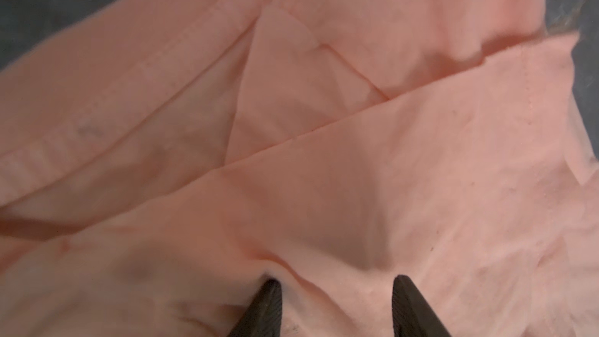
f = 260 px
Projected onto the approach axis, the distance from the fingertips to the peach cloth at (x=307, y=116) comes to 1.0 inches.
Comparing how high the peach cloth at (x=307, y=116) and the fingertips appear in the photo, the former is higher.
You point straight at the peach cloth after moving 0.4 inches left and 2.2 inches up.
